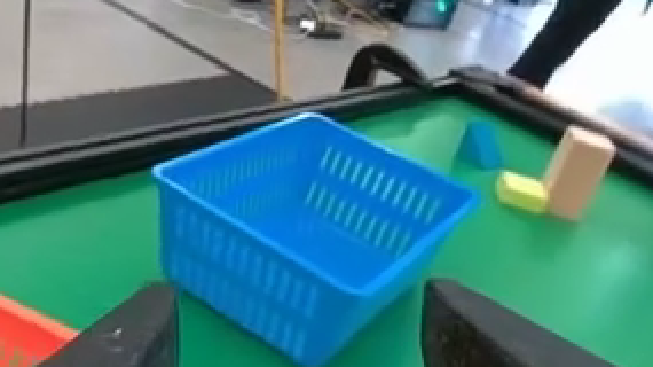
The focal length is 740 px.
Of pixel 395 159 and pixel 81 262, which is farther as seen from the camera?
pixel 395 159

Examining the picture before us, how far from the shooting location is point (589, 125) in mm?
775

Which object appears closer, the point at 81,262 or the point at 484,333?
the point at 484,333

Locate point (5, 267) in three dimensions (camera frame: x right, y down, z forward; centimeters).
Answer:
(-14.9, 3.9, 32.8)

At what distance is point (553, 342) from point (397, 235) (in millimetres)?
352

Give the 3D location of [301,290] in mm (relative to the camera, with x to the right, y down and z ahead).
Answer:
(-11, 44, 306)

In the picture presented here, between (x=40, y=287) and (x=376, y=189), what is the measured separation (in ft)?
0.659

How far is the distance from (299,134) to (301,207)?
0.048 metres

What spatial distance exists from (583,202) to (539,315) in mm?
161

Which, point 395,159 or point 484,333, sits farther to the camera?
point 395,159

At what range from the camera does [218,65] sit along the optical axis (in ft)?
10.823

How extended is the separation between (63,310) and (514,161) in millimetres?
452

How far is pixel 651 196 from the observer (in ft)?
2.262

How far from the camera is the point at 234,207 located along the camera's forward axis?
1.311 feet

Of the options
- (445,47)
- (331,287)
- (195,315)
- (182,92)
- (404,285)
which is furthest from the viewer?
(445,47)

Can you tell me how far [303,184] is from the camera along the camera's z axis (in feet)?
1.491

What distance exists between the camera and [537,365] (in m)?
0.078

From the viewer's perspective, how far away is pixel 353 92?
2.144 feet

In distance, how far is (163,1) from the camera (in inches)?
154.80

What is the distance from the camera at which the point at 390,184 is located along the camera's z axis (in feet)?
1.429

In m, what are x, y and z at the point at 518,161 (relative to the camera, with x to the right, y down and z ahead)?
(0.163, -0.019, 0.670)

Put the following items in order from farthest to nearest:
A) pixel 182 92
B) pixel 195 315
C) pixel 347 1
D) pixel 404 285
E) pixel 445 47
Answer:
pixel 347 1
pixel 445 47
pixel 182 92
pixel 404 285
pixel 195 315

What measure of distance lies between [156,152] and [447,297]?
1.243ft
